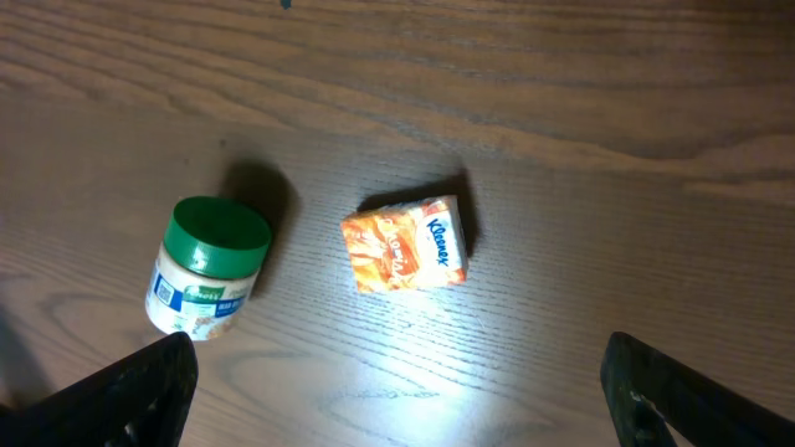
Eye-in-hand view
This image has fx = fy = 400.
Working left-to-right across the frame, which of the orange packet @ [404, 237] and the green-lidded jar @ [216, 240] gets handled last, the orange packet @ [404, 237] or the green-lidded jar @ [216, 240]?
=> the orange packet
If the image were rotated 180 degrees in its own plane, which side of the green-lidded jar @ [216, 240] would the orange packet @ [404, 237] be on, left or right?
=> left
